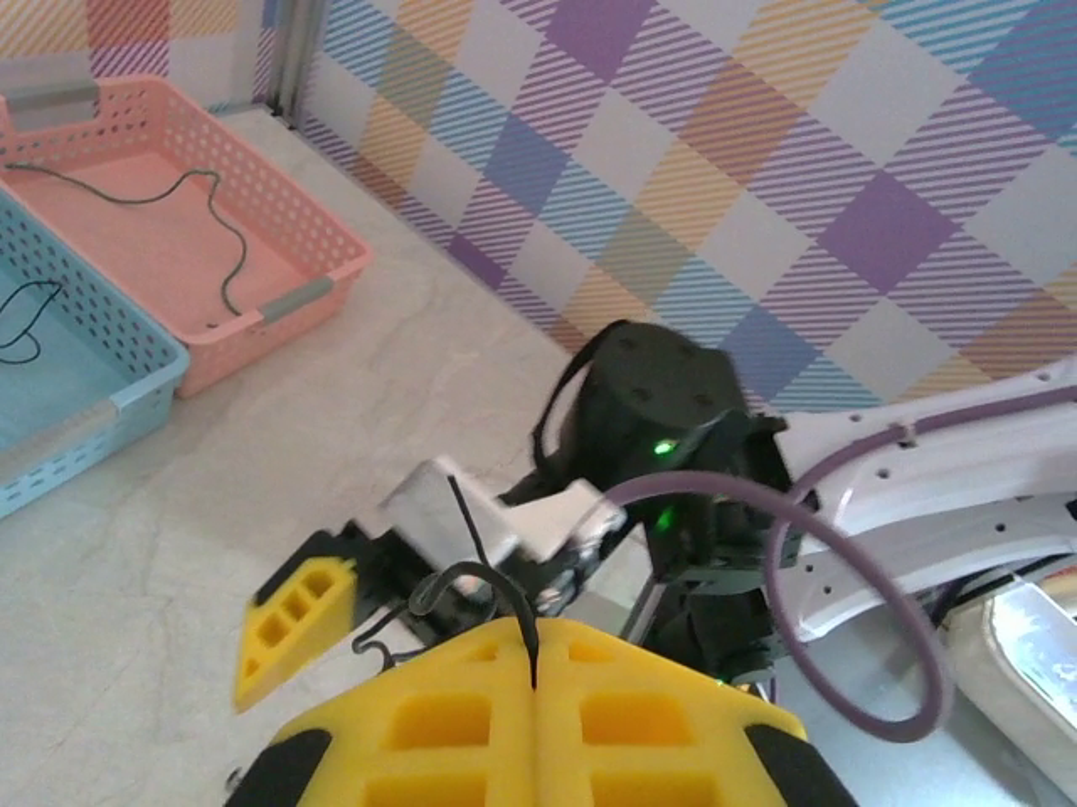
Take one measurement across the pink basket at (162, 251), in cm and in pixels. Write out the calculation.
Actual size ≈ 29.4 cm
Edge pixels: (78, 85), (289, 339)
Size in the image = √((289 − 78)² + (339 − 85)²) = 330 px
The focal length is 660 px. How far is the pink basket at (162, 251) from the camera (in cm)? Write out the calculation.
Distance from the camera = focal length × actual size / size in the image = 660 × 29.4 / 330 = 58.8 cm
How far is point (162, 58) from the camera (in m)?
0.700
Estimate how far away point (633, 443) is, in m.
0.253
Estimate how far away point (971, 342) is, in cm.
63.3
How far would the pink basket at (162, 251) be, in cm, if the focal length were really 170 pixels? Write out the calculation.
Distance from the camera = focal length × actual size / size in the image = 170 × 29.4 / 330 = 15.1 cm
